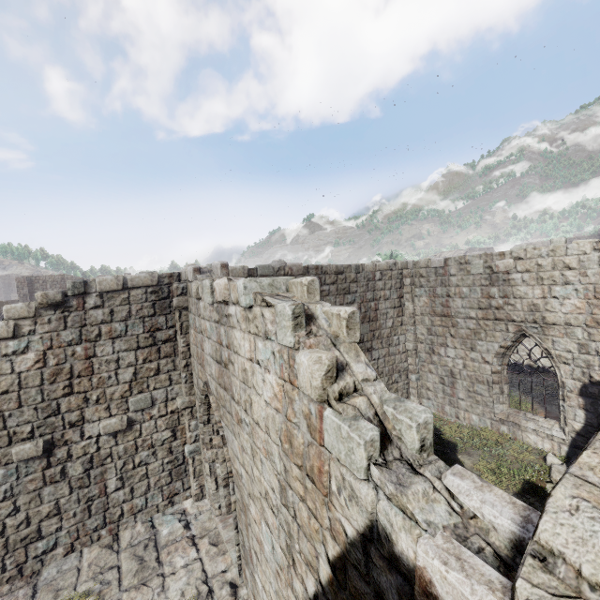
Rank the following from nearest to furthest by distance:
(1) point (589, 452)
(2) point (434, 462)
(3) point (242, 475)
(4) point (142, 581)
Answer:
(1) point (589, 452) → (2) point (434, 462) → (3) point (242, 475) → (4) point (142, 581)

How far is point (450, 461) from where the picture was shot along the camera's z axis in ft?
31.6

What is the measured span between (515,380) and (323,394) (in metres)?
17.8

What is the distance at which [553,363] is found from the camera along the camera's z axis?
30.4 ft

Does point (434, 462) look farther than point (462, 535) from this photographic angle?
Yes

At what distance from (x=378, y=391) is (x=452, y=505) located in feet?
3.23

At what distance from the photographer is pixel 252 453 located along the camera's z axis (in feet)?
15.4

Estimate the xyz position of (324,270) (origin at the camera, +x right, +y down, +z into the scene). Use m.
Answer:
(0.93, -1.11, 11.23)

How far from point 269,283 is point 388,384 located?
422 inches

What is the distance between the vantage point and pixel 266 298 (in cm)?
373

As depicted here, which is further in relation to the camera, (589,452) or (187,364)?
(187,364)

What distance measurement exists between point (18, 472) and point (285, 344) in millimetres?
8410

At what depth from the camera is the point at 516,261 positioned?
973 cm

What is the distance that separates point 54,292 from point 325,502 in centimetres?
788

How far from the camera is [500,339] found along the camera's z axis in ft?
34.4

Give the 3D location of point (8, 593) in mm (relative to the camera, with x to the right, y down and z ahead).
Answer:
(-6595, 6659, 6797)

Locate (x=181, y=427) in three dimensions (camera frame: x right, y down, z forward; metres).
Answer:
(-3.52, 3.77, 8.90)

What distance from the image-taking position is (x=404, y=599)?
202 cm

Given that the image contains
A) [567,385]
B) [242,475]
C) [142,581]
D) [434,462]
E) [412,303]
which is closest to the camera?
[434,462]

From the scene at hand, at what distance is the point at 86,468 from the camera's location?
780 centimetres

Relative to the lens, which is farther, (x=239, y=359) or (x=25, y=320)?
(x=25, y=320)

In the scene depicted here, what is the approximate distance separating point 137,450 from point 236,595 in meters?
4.32

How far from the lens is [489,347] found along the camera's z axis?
10.8m
